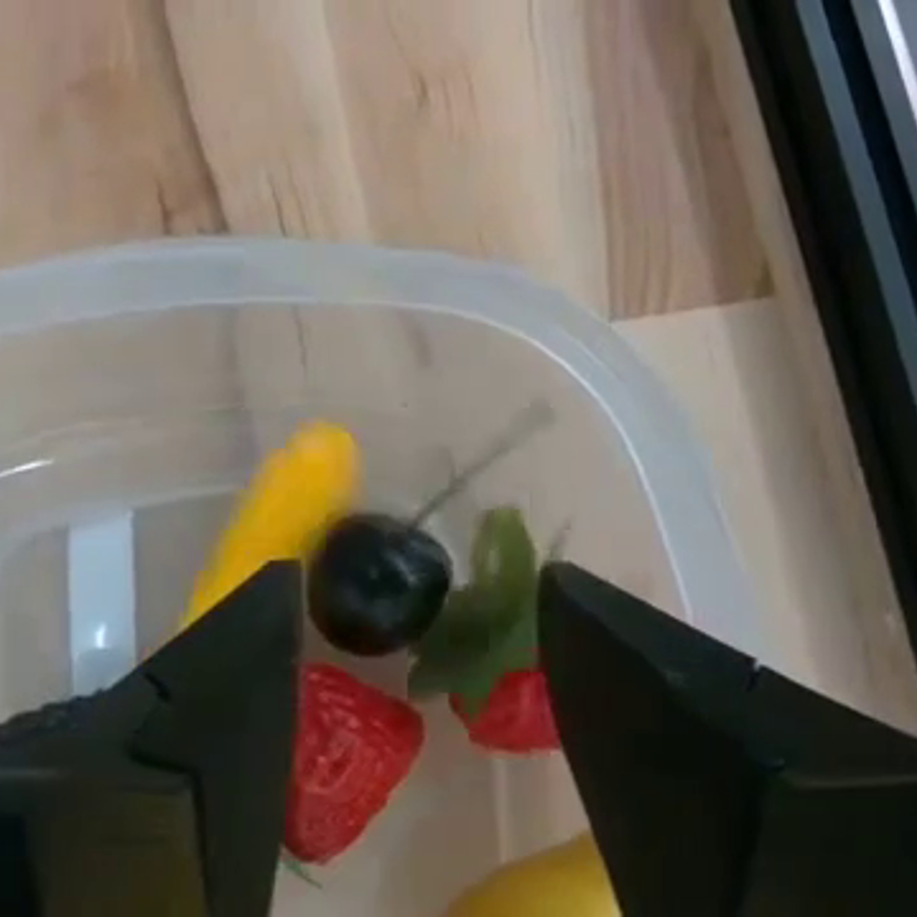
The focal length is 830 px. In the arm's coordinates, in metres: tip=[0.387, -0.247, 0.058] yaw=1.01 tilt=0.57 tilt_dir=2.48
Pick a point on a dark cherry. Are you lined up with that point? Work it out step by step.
Dark cherry: at (380, 569)
Spot straight below the gripper: (412, 601)
Error right in the image: about -0.005 m
Error up in the image: about 0.005 m
Image right, in the arm's axes = (cos(yaw), sin(yaw)) = (cos(1.01), sin(1.01)) = (0.532, 0.847)
Image up, in the arm's axes = (-sin(yaw), cos(yaw)) = (-0.847, 0.532)
Move = error right * image right + error up * image up = -0.005 * (0.532, 0.847) + 0.005 * (-0.847, 0.532) = (-0.007, -0.002) m
Goal = tip + move = (0.387, -0.247) + (-0.007, -0.002) = (0.380, -0.249) m
Length of the move = sqrt((-0.007)^2 + (-0.002)^2) = 0.007 m
Lined up (within 0.02 m)? 0.007 < 0.02, so yes
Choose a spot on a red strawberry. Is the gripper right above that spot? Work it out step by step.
Red strawberry: at (357, 742)
Spot straight below the gripper: (412, 601)
Error right in the image: about -0.009 m
Error up in the image: about -0.022 m
Image right, in the arm's axes = (cos(yaw), sin(yaw)) = (cos(1.01), sin(1.01)) = (0.532, 0.847)
Image up, in the arm's axes = (-sin(yaw), cos(yaw)) = (-0.847, 0.532)
Move = error right * image right + error up * image up = -0.009 * (0.532, 0.847) + (-0.022) * (-0.847, 0.532) = (0.014, -0.019) m
Goal = tip + move = (0.387, -0.247) + (0.014, -0.019) = (0.401, -0.266) m
Length of the move = sqrt(0.014^2 + (-0.019)^2) = 0.024 m
Lined up (within 0.02 m)? 0.024 >= 0.02, so no
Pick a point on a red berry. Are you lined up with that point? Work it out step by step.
Red berry: at (510, 724)
Spot straight below the gripper: (412, 601)
Error right in the image: about 0.018 m
Error up in the image: about -0.021 m
Image right, in the arm's axes = (cos(yaw), sin(yaw)) = (cos(1.01), sin(1.01)) = (0.532, 0.847)
Image up, in the arm's axes = (-sin(yaw), cos(yaw)) = (-0.847, 0.532)
Move = error right * image right + error up * image up = 0.018 * (0.532, 0.847) + (-0.021) * (-0.847, 0.532) = (0.027, 0.004) m
Goal = tip + move = (0.387, -0.247) + (0.027, 0.004) = (0.414, -0.243) m
Length of the move = sqrt(0.027^2 + 0.004^2) = 0.027 m
Lined up (within 0.02 m)? 0.027 >= 0.02, so no
